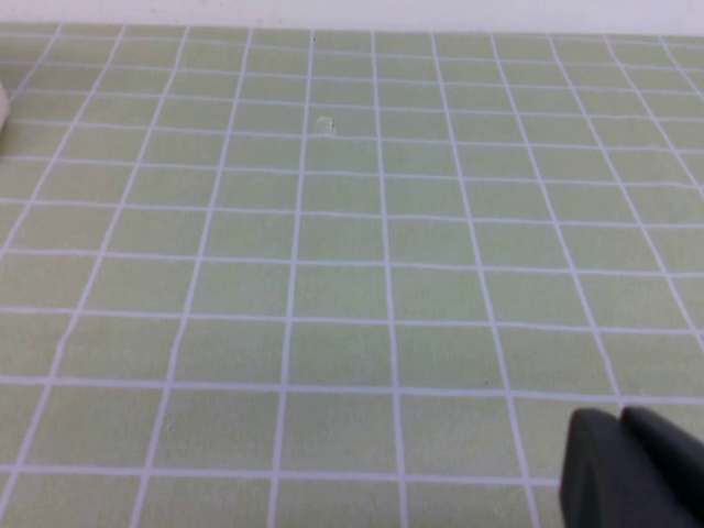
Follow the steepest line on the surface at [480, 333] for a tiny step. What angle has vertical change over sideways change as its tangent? 0°.
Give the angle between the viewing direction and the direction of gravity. 47°.
